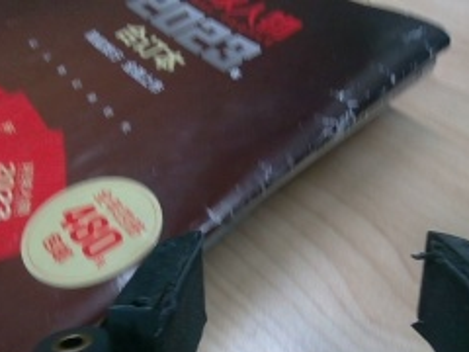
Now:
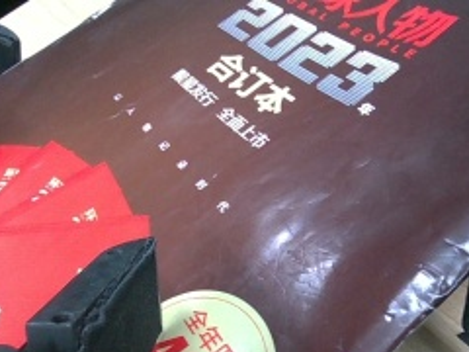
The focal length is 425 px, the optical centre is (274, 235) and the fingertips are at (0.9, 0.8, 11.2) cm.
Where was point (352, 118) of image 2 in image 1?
[225, 79]
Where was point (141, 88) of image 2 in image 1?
[56, 39]
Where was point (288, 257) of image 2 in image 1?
[173, 159]
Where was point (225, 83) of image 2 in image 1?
[130, 45]
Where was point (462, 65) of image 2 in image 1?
[300, 53]
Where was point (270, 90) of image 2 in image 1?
[166, 55]
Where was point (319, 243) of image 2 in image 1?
[196, 152]
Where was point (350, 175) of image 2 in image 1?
[220, 113]
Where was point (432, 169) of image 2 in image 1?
[273, 113]
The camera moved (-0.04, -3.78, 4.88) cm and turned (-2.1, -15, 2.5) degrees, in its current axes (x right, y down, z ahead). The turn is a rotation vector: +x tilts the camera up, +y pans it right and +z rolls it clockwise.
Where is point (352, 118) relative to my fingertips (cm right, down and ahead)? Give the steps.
In image 1: (225, 79)
Lens distortion: small
Corrected for the turn = (225, 79) rotated by (2.1, 15, -2.5) degrees = (330, 61)
Parallax in y = 61 - 118 = -57 px
Pixels from centre = 61 - 235 = -174 px
Depth = (focal length * move down - pixels from centre * move ahead) / parallax = (425 * (-3.78) - (-174) * 4.88) / (-57) = (-1606.5 - (-849.12)) / (-57) = -757.38 / (-57) = 13.3 cm
Right of the camera = (x - centre x) * depth / focal length = (352 - 274) * 13.3 / 425 = 2.4 cm
Down from the camera = (y - centre y) * depth / focal length = (118 - 235) * 13.3 / 425 = -3.7 cm
Offset = (right, down, depth) - fingertips = (2.4, -3.7, 13.3) - (0.9, 0.8, 11.2) = (1.5, -4.5, 2.1) cm
Would closing now pinch that exact spot? no
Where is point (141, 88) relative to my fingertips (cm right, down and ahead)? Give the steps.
In image 1: (56, 39)
Lens distortion: small
Corrected for the turn = (56, 39) rotated by (2.1, 15, -2.5) degrees = (172, 46)
Parallax in y = 46 - 88 = -42 px
Pixels from centre = 46 - 235 = -189 px
Depth = (focal length * move down - pixels from centre * move ahead) / parallax = (425 * (-3.78) - (-189) * 4.88) / (-42) = (-1606.5 - (-922.32)) / (-42) = -684.18 / (-42) = 16.3 cm
Right of the camera = (x - centre x) * depth / focal length = (141 - 274) * 16.3 / 425 = -5.1 cm
Down from the camera = (y - centre y) * depth / focal length = (88 - 235) * 16.3 / 425 = -5.6 cm
Offset = (right, down, depth) - fingertips = (-5.1, -5.6, 16.3) - (0.9, 0.8, 11.2) = (-6.0, -6.4, 5.1) cm
Would closing now pinch that exact spot? no
